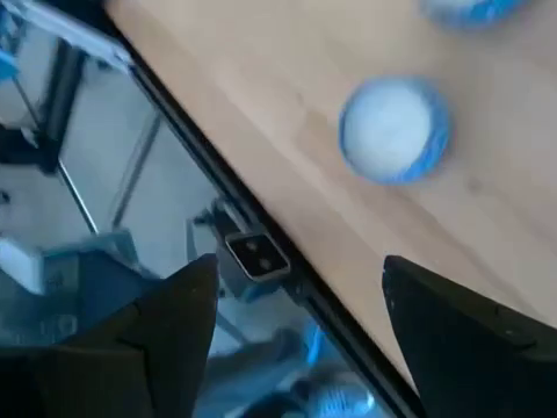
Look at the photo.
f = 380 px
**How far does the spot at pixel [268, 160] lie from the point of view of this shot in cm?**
32.4 cm

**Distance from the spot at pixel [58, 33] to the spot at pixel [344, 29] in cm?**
36.3 cm

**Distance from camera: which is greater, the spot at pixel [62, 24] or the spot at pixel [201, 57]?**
the spot at pixel [62, 24]

